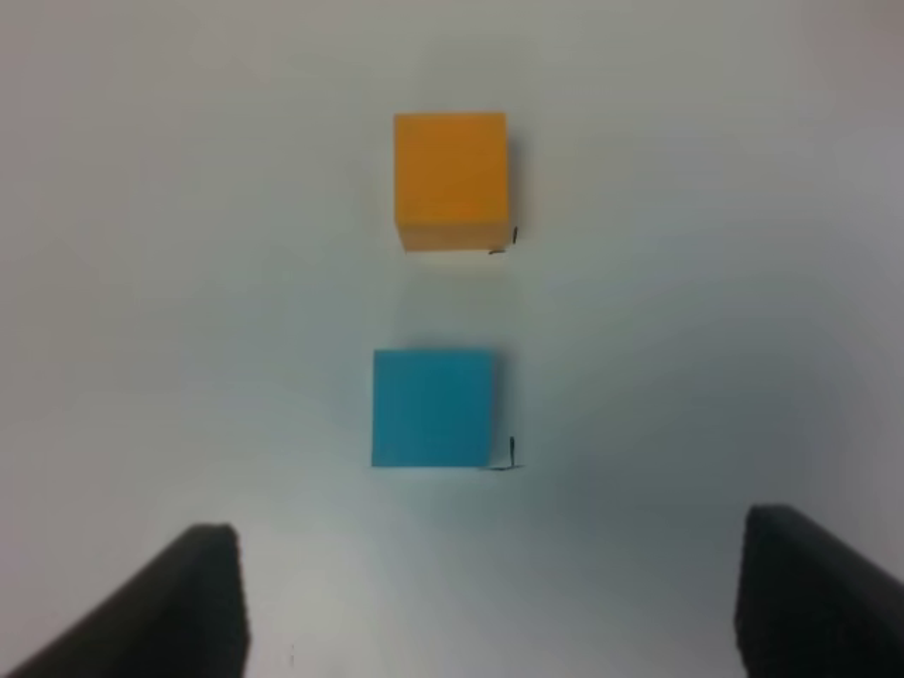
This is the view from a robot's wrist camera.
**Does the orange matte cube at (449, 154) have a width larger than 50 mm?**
no

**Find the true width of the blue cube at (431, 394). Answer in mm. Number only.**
40

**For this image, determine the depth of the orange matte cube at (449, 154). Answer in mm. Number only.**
305

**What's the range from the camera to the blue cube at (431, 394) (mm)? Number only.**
293

